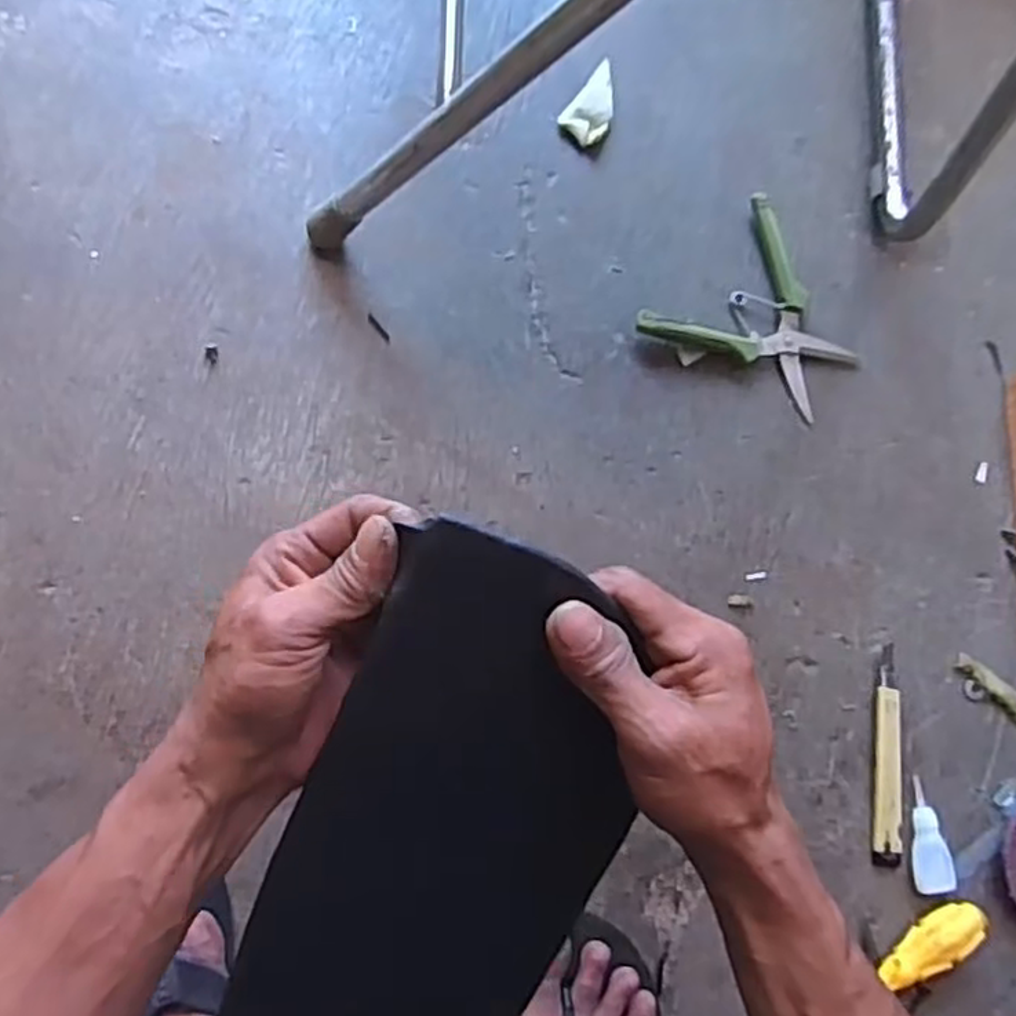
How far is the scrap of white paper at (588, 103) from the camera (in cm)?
71.4
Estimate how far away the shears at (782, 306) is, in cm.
69.5
